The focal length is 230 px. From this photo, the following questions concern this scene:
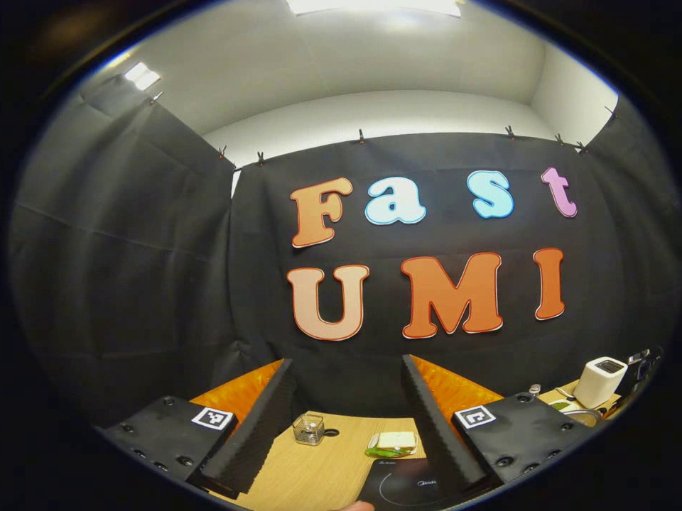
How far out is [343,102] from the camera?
5.561 feet

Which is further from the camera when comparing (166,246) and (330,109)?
(330,109)

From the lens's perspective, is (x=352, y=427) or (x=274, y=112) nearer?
(x=352, y=427)

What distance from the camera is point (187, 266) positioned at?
0.681m

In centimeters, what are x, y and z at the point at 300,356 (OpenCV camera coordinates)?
(-16.2, 46.3, 82.3)

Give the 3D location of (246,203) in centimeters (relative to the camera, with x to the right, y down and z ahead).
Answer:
(-43.4, -27.2, 95.2)

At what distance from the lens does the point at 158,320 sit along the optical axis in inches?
19.91

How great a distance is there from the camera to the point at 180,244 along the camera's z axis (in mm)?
657

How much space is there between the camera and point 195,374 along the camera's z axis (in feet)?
1.871

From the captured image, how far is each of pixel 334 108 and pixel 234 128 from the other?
1.208m

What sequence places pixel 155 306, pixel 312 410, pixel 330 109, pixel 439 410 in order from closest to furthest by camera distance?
pixel 439 410
pixel 155 306
pixel 312 410
pixel 330 109

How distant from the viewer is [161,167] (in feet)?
1.815

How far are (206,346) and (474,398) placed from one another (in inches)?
34.57

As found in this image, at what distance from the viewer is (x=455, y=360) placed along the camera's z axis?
2.123ft

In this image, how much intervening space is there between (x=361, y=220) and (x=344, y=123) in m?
1.397

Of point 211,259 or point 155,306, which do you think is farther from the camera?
point 211,259

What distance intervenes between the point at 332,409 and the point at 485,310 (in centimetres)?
75.1

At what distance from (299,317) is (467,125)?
77.72 inches

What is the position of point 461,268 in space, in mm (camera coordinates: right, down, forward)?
(403, 50, 684)

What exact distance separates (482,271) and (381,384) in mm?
587

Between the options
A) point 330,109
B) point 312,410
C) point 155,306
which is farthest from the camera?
point 330,109

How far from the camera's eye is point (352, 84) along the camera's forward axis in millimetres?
1639

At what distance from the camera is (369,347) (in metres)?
0.754
